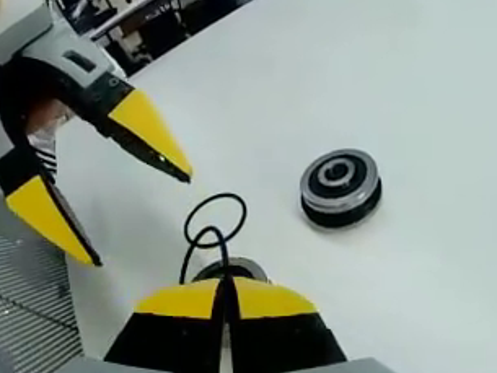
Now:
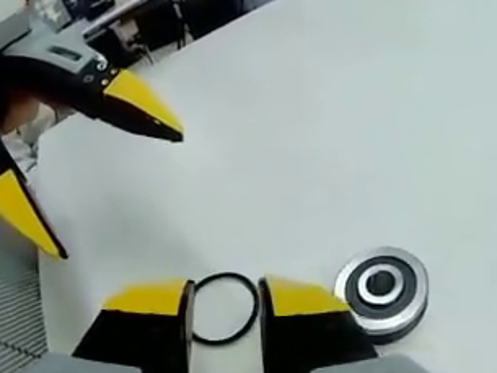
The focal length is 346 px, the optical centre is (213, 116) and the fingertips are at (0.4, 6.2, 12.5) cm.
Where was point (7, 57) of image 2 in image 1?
[25, 58]
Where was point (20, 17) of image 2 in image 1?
[37, 15]
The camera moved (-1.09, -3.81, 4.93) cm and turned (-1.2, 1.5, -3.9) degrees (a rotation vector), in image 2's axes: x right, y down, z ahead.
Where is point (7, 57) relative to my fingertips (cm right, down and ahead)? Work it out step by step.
Match in image 1: (25, 58)
Lens distortion: too large to triangulate
Estimated depth ≈ 18.6 cm
Right of the camera ≈ -12.8 cm
Down from the camera ≈ -3.7 cm
Offset = (right, down, depth) - fingertips = (-12.8, -3.7, 18.6) - (0.4, 6.2, 12.5) = (-13.2, -9.9, 6.1) cm
Between the fingers? no
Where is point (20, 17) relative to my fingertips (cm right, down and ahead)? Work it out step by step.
Match in image 1: (37, 15)
Lens distortion: too large to triangulate
Estimated depth ≈ 18.7 cm
Right of the camera ≈ -12.1 cm
Down from the camera ≈ -6.3 cm
Offset = (right, down, depth) - fingertips = (-12.1, -6.3, 18.7) - (0.4, 6.2, 12.5) = (-12.5, -12.5, 6.2) cm
Between the fingers? no
